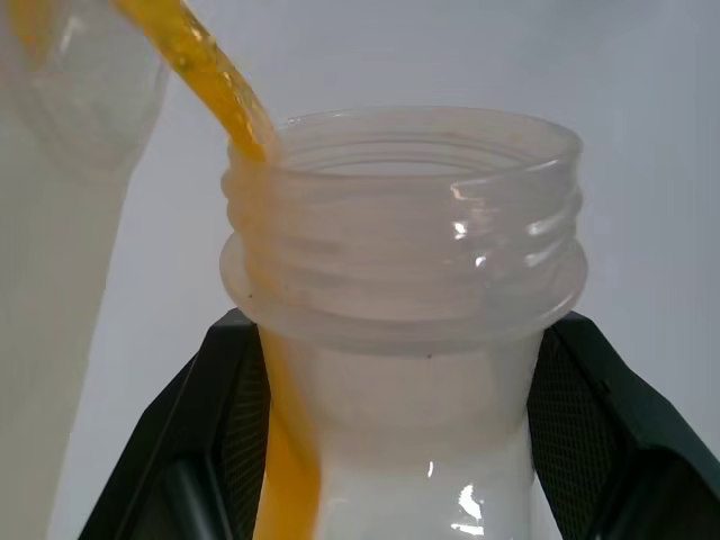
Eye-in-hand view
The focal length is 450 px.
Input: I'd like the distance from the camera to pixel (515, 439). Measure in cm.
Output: The range from the camera to pixel (515, 439) is 8.4 centimeters.
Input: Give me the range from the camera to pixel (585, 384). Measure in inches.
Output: Looking through the camera, pixel (585, 384) is about 2.6 inches away.
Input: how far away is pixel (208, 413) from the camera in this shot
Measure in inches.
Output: Pixel (208, 413) lies at roughly 2.4 inches from the camera.
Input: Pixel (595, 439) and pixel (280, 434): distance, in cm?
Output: In the real scene, pixel (595, 439) and pixel (280, 434) are separated by 5.3 centimeters, point to point.
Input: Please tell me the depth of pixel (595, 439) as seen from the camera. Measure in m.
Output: In this image, the depth of pixel (595, 439) is roughly 0.064 meters.
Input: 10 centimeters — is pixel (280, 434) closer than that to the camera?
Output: Yes
